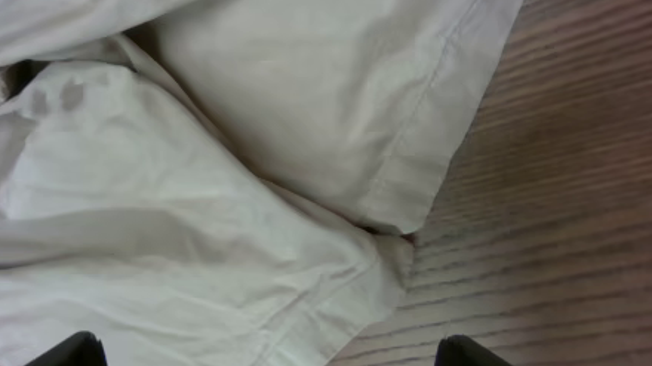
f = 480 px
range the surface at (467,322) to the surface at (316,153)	11.3 centimeters
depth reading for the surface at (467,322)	24.9 centimeters
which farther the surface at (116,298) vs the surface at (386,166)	The surface at (116,298)
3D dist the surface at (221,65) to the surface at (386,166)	10.0 centimeters
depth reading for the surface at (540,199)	22.6 centimeters
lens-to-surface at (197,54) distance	25.0 centimeters
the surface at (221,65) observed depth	24.8 centimeters
